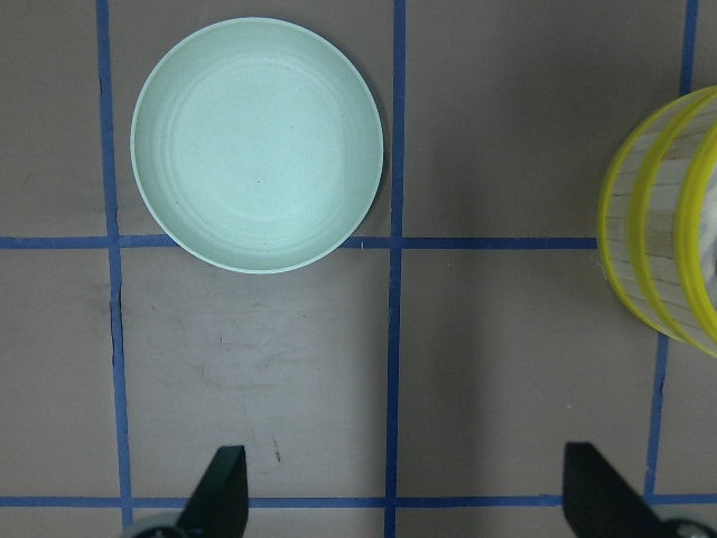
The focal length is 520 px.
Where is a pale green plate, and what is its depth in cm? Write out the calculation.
Pixel: (258, 142)
Edges: (130, 145), (383, 145)
Size in pixels = 383 - 130 = 253 px
Physical size ≈ 20.1 cm
Distance = focal length × physical size / size in pixels = 520 × 20.1 / 253 = 41.3 cm
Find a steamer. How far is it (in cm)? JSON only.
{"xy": [660, 237], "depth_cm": 36.0}
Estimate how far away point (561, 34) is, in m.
0.432
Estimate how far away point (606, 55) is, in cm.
43.5
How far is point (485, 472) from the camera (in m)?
0.479
